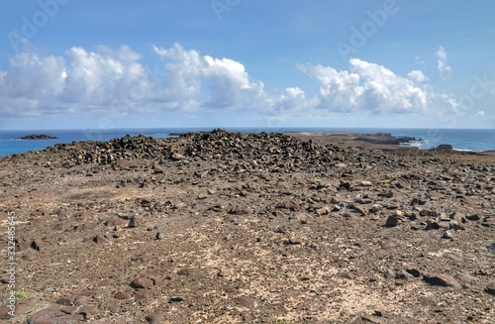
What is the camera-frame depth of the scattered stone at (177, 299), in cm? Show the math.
Edge pixels: (169, 299), (184, 299)
Real size across the line of sight ≈ 24.8 cm
Size in pixels = 184 − 169 = 15 px
Focal length ≈ 350 px
Depth = focal length × real size ÷ size in pixels = 350 × 24.8 ÷ 15 = 578.7 cm
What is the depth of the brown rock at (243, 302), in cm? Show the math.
Edge pixels: (234, 299), (254, 302)
Real size across the line of sight ≈ 32.4 cm
Size in pixels = √((254 − 234)² + (302 − 299)²) = 20 px
Depth = focal length × real size ÷ size in pixels = 350 × 32.4 ÷ 20 = 567.0 cm
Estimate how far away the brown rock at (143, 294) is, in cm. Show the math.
Edge pixels: (133, 294), (152, 292)
Real size across the line of sight ≈ 31.3 cm
Size in pixels = √((152 − 133)² + (294 − 292)²) = 19 px
Depth = focal length × real size ÷ size in pixels = 350 × 31.3 ÷ 19 = 576.6 cm
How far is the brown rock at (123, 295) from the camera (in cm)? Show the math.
Edge pixels: (114, 295), (131, 295)
Real size across the line of sight ≈ 27.4 cm
Size in pixels = 131 − 114 = 17 px
Depth = focal length × real size ÷ size in pixels = 350 × 27.4 ÷ 17 = 564.1 cm
